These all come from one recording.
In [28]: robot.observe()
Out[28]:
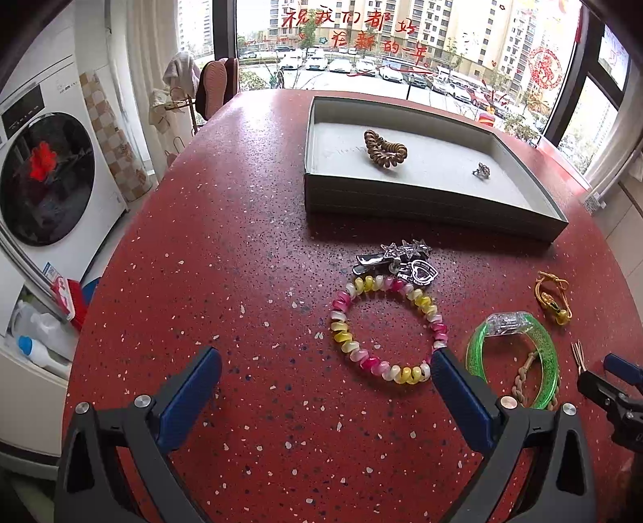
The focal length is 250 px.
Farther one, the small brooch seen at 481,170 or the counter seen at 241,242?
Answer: My answer is the small brooch.
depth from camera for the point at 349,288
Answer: I'd estimate 0.142 meters.
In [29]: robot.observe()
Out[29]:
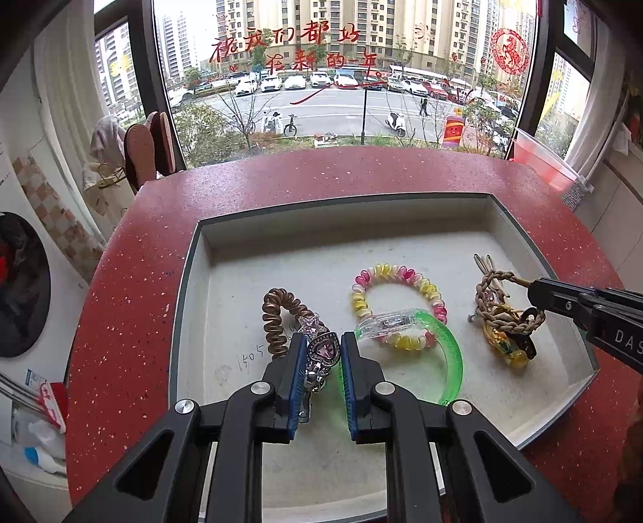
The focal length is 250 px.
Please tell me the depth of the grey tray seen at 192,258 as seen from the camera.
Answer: The depth is 0.168 meters.
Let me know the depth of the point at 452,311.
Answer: Roughly 0.165 meters.
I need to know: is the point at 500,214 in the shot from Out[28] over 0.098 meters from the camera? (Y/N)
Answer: Y
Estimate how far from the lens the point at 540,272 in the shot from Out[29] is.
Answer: 0.162 meters, roughly.
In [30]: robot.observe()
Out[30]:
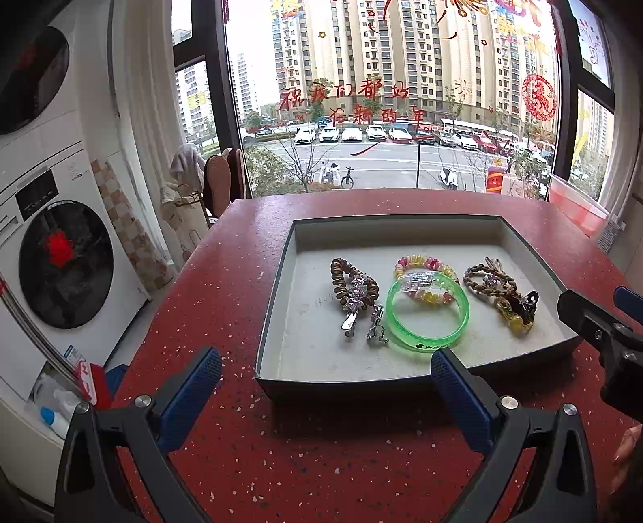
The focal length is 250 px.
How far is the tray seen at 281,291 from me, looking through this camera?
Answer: Somewhere near 0.228 meters.
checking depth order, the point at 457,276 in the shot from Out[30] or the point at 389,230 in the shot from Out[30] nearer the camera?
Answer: The point at 457,276 in the shot from Out[30].
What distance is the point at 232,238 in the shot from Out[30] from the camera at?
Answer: About 0.355 meters from the camera.
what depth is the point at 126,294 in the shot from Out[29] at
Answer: Close to 0.182 meters.
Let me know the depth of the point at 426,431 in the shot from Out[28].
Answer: Depth: 0.100 meters.
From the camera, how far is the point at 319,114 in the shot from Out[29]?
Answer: It's roughly 0.911 meters from the lens.
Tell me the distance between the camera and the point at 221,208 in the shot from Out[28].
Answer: Roughly 0.190 meters from the viewpoint.
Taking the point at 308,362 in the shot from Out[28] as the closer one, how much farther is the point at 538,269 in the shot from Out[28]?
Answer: The point at 538,269 in the shot from Out[28] is farther by 0.051 meters.
